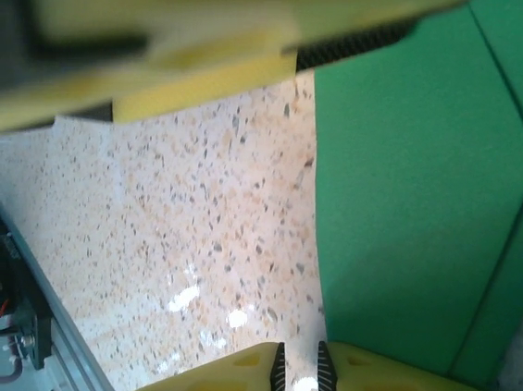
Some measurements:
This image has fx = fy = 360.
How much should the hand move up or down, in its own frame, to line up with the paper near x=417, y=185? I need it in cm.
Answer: 4.8 up
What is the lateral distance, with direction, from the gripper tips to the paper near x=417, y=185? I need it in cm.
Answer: 2.2 to the right
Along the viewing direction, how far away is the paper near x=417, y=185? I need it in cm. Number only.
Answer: 7.2
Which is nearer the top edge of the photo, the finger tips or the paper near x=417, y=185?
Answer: the paper near x=417, y=185
